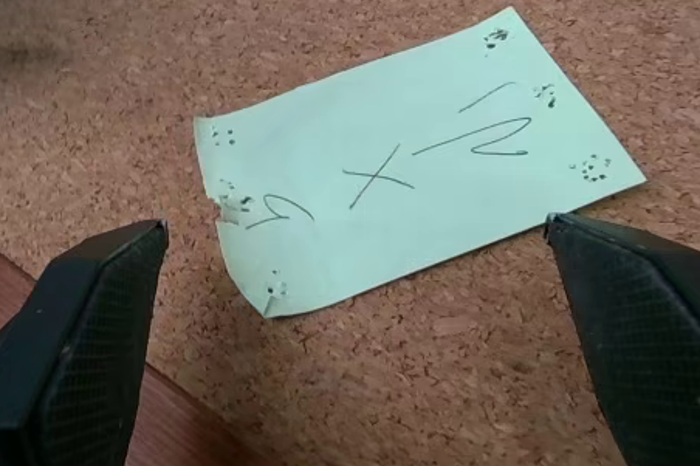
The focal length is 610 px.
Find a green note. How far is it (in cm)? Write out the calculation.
Pixel: (404, 174)
Endpoints: (216, 228), (584, 99)
Apparent size = √((584 − 216)² + (228 − 99)²) = 390 px
Real size ≈ 7.7 cm
Distance from the camera = focal length × real size ÷ apparent size = 610 × 7.7 ÷ 390 = 12.0 cm
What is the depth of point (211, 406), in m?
0.10
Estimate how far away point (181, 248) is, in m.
0.12
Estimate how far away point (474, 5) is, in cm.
13.8
